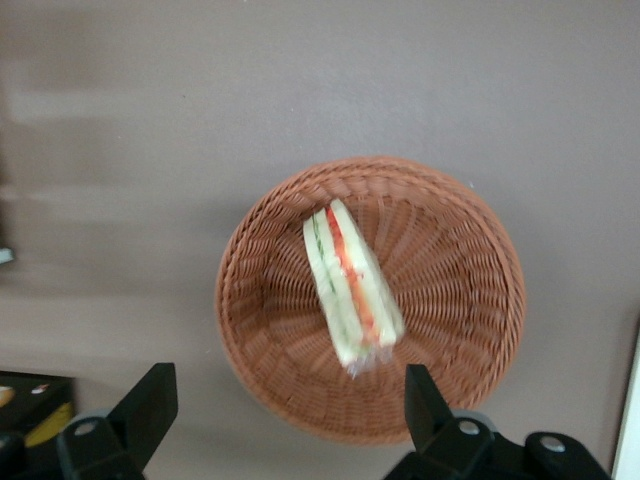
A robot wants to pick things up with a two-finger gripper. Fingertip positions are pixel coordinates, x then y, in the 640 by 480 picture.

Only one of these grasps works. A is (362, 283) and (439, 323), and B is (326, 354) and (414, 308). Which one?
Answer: B

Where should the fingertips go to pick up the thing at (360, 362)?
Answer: [[323, 343], [405, 301]]

